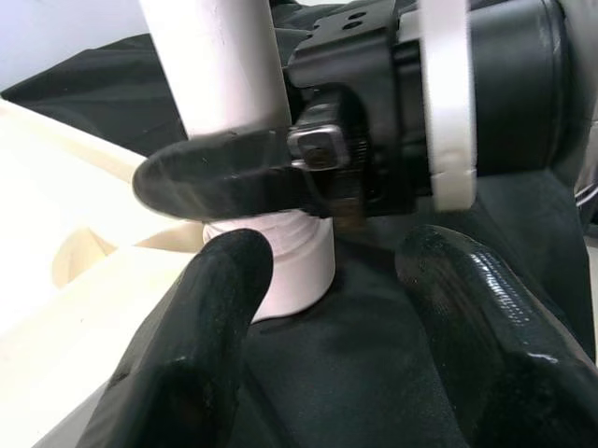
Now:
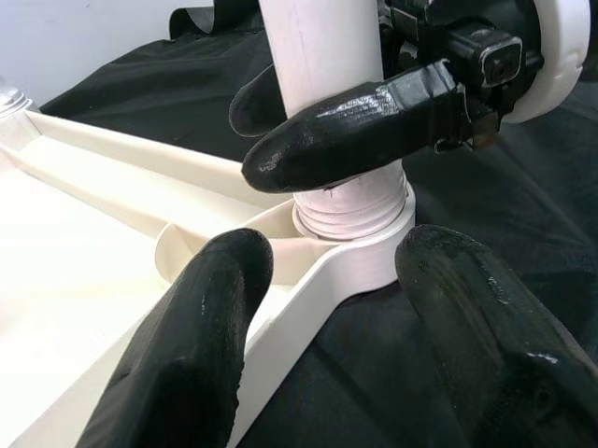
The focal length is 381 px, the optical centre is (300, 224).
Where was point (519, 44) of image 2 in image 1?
moved
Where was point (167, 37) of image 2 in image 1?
hidden
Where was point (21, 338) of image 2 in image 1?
out of view
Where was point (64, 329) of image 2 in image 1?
out of view
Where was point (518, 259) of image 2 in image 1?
hidden
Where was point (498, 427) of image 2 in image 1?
on the gripper
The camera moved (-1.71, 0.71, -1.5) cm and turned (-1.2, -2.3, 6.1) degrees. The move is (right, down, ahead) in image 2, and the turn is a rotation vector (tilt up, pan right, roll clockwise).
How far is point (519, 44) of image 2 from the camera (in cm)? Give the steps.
In image 1: it moved, so can't triangulate
Estimated depth ~ 10.7 cm
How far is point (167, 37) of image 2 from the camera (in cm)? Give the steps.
In image 1: hidden, so can't triangulate
Estimated depth ~ 63.4 cm
